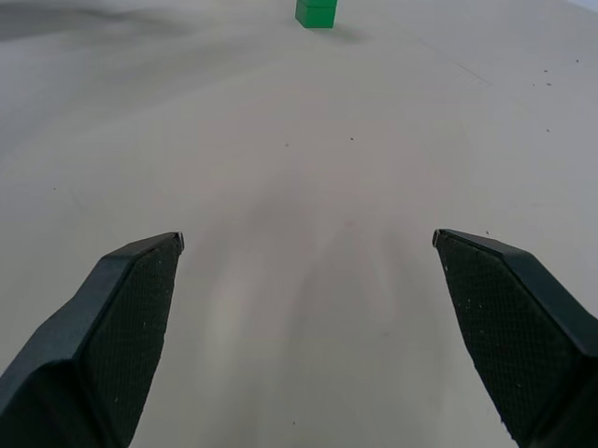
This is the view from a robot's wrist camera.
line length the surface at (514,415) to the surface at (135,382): 0.07 metres
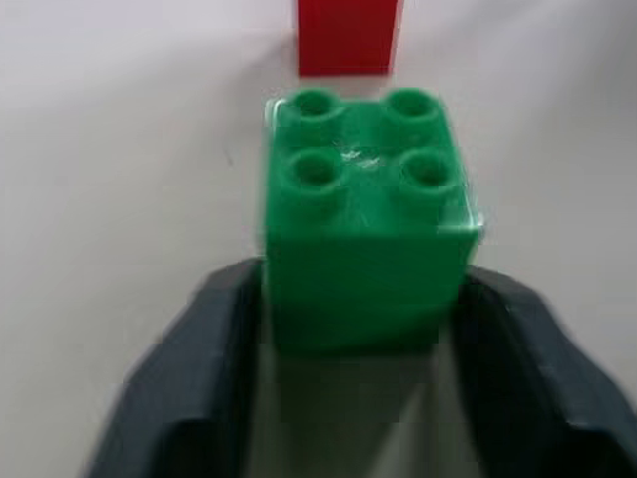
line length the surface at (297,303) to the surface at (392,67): 0.11 metres
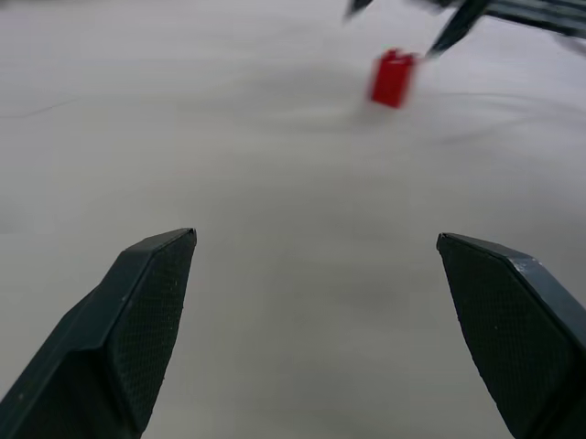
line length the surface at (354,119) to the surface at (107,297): 0.26 metres
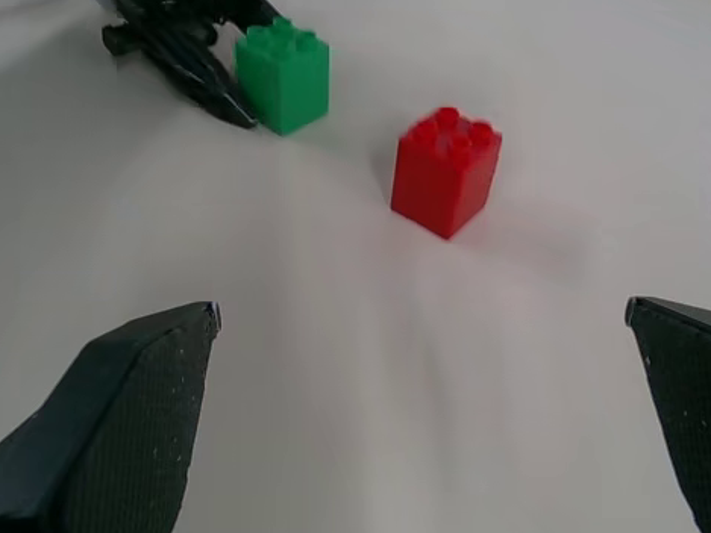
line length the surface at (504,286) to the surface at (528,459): 0.07 metres
